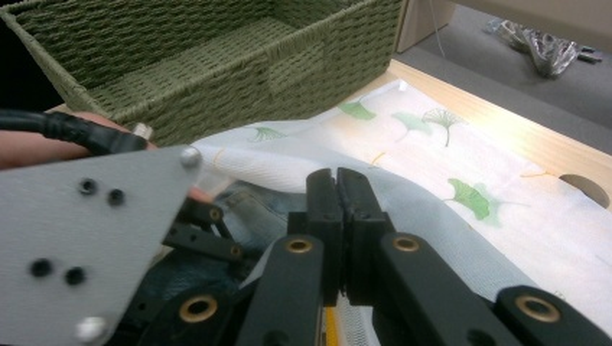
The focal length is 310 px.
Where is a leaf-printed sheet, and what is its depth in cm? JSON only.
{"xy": [461, 195], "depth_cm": 31.8}
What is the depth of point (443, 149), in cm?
35.8
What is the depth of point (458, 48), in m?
1.705
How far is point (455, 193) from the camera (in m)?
0.319
